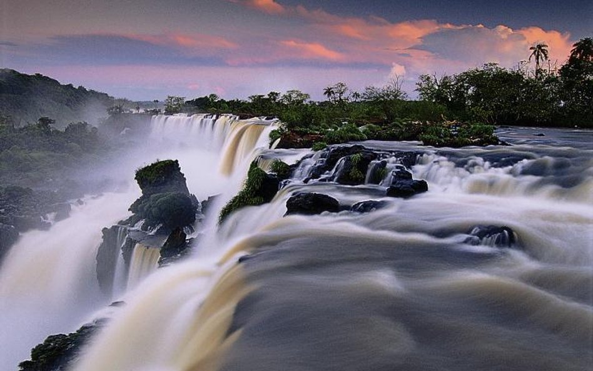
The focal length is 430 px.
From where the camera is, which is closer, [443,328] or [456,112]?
[443,328]

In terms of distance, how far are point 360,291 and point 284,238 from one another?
2.71m

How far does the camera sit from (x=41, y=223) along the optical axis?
17.4 metres

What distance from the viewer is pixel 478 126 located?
20.5 m

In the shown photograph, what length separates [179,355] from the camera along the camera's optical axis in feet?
17.4

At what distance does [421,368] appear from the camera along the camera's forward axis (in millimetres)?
4191

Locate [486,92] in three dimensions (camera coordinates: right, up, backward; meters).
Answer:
(15.68, 7.62, -35.72)

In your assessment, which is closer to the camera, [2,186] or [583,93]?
[2,186]

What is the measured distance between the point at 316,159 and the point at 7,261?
38.3ft

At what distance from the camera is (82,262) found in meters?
15.0

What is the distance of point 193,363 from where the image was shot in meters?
4.70

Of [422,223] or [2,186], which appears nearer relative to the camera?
[422,223]

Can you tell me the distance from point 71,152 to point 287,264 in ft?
105

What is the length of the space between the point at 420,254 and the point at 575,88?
1375 inches

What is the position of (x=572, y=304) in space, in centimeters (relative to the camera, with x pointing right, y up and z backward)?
(346, -149, -543)

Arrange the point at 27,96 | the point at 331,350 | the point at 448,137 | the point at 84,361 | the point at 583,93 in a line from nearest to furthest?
the point at 331,350 < the point at 84,361 < the point at 448,137 < the point at 583,93 < the point at 27,96

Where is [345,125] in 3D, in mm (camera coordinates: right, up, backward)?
(2634, 3222, -23281)

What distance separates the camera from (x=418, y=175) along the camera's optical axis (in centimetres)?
1312

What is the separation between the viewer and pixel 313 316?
17.3 ft

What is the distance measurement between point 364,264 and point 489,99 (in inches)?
1319

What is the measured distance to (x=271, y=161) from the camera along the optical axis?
1518 cm

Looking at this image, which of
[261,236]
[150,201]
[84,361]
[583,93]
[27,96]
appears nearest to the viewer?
[84,361]

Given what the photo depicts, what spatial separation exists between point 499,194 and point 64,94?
7975 cm
